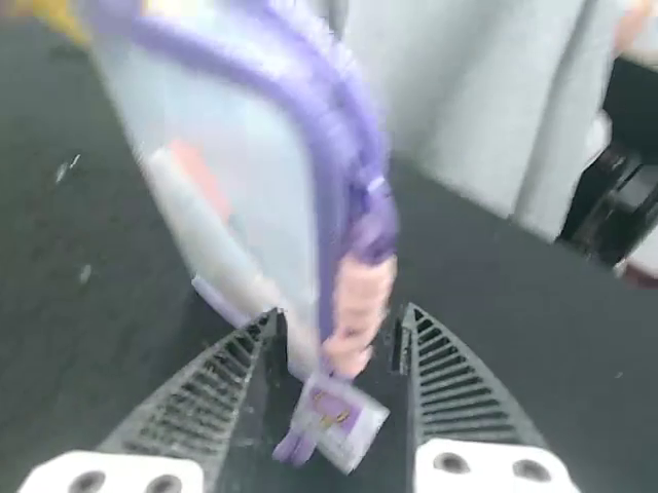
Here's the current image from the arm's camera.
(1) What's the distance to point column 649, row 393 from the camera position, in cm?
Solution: ~30.1 centimeters
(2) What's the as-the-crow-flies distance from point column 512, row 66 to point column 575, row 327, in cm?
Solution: ~25.3 centimeters
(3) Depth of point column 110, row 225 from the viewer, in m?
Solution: ~0.338 meters
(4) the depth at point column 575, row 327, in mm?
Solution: ~335 millimeters
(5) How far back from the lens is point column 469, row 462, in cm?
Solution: ~7.6 centimeters
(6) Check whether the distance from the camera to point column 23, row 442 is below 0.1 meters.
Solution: nope
